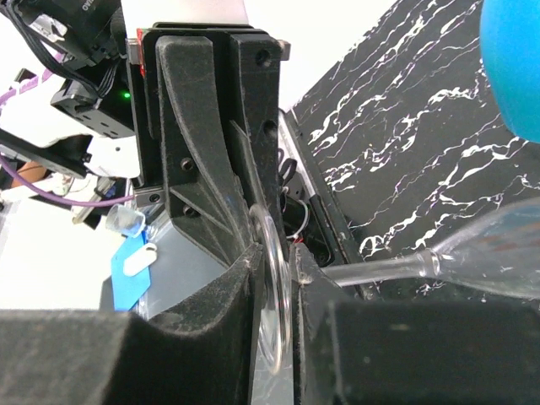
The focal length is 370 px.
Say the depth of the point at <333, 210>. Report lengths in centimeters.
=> 55 cm
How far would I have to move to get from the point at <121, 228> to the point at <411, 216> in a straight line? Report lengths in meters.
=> 0.79 m
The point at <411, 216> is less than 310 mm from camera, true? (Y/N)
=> N
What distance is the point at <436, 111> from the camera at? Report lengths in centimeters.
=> 48 cm
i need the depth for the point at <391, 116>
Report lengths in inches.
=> 21 in
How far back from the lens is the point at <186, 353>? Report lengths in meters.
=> 0.05 m
